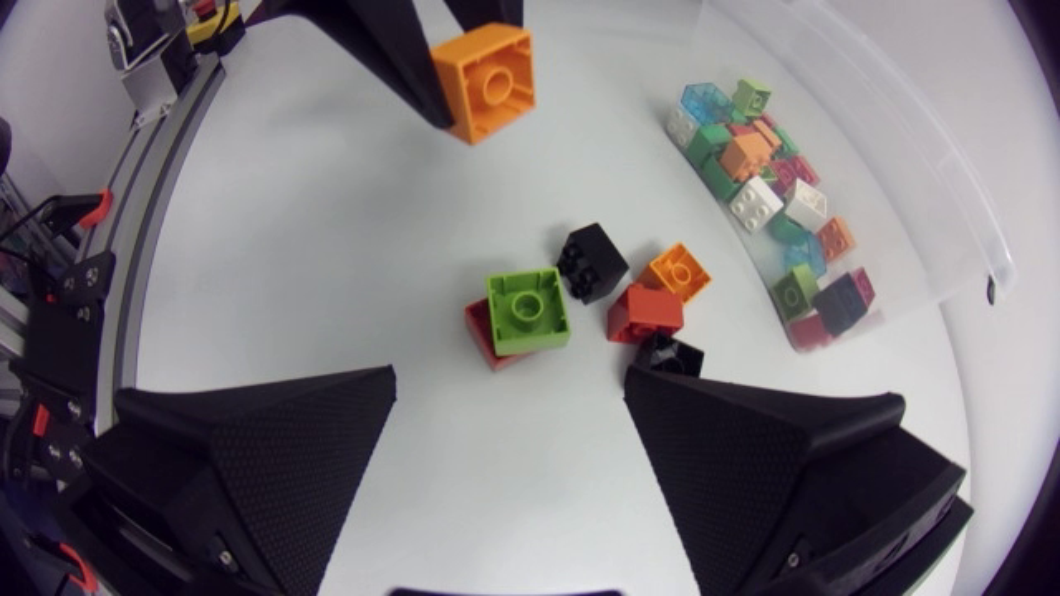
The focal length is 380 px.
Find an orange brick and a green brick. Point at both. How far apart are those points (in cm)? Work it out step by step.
Orange brick: at (484, 60), depth ≈ 10.7 cm
Green brick: at (524, 295), depth ≈ 16.1 cm
Difference in the image plane ≈ 7.9 cm
Depth difference = 16.1 − 10.7 = 5.4 cm
Straight-line distance = √(difference in the image plane² + depth difference²) = √(7.9² + 5.4²) = 9.6 cm
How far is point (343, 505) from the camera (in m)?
0.07
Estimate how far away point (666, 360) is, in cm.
17.9
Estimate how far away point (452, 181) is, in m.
0.24
